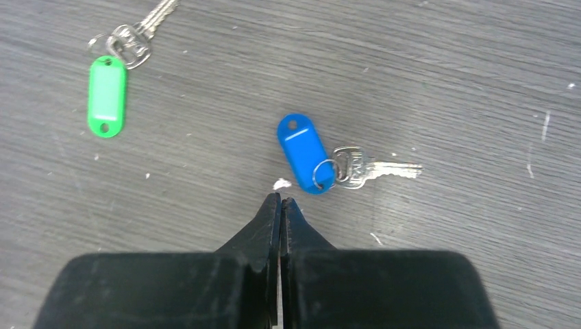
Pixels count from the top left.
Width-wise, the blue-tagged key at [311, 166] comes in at 2.1 cm.
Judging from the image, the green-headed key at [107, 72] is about 4.9 cm long.
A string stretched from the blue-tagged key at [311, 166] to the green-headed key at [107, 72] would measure 13.3 cm.
